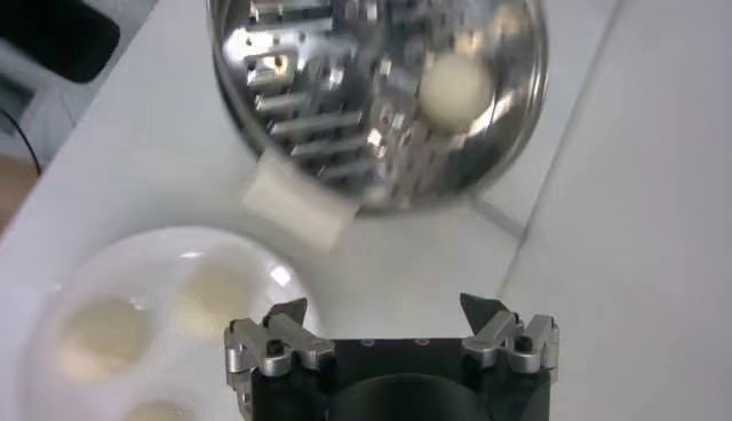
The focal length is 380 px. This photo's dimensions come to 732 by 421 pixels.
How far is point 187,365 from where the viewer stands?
0.44 metres

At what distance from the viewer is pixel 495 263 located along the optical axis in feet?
1.86

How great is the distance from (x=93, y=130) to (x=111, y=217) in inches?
3.98

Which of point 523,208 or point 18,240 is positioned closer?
point 18,240

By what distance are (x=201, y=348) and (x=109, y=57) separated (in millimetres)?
770

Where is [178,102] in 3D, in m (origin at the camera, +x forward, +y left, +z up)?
(0.453, 0.230, 0.139)

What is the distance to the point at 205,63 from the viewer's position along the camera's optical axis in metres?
0.46

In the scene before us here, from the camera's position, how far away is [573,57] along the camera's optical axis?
62.6cm

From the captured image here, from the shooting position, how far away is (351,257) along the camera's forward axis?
0.51 m

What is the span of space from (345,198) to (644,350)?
63.1 centimetres

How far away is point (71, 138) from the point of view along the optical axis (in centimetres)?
41.9

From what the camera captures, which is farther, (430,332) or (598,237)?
(598,237)

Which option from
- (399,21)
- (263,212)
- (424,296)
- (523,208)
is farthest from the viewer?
(523,208)

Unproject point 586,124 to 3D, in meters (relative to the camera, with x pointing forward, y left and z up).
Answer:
(0.616, -0.357, 0.153)

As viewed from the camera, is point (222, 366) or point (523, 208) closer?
point (222, 366)

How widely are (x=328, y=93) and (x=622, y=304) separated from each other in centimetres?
59.1

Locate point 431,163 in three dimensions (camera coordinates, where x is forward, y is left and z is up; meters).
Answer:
(0.391, -0.065, 0.056)

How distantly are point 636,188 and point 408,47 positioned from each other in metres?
0.51

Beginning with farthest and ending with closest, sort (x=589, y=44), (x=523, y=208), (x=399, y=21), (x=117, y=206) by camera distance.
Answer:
(x=589, y=44) → (x=523, y=208) → (x=117, y=206) → (x=399, y=21)

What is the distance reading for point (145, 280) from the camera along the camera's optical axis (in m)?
0.43

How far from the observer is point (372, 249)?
515 millimetres

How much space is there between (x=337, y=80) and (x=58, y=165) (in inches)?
12.90

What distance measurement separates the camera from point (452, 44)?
1.296 ft
